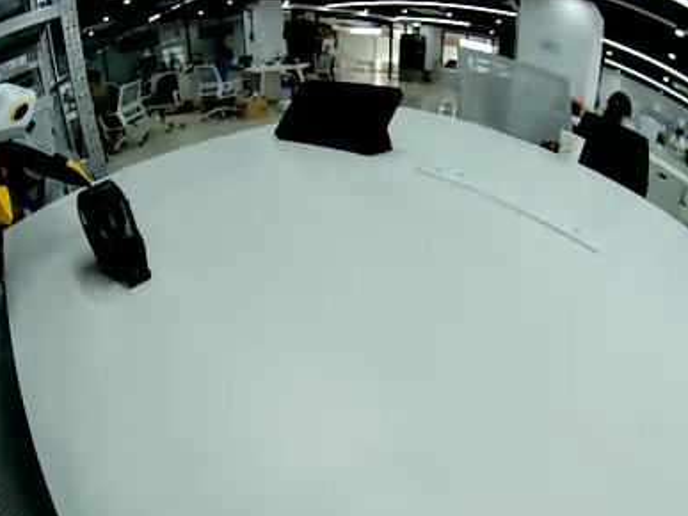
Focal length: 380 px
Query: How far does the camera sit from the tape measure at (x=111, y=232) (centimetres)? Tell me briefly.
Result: The distance from the camera to the tape measure at (x=111, y=232) is 30.1 centimetres.
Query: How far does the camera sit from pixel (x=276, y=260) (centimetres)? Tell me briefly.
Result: The distance from the camera to pixel (x=276, y=260) is 33.7 centimetres.
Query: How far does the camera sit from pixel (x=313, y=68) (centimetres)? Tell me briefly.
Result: The distance from the camera to pixel (x=313, y=68) is 493.0 centimetres.
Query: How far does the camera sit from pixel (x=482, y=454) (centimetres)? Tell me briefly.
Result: The distance from the camera to pixel (x=482, y=454) is 18.6 centimetres.
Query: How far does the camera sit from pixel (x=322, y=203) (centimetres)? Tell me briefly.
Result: The distance from the camera to pixel (x=322, y=203) is 44.4 centimetres.
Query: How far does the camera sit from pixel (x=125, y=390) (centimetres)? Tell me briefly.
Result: The distance from the camera to pixel (x=125, y=390) is 20.7 centimetres.
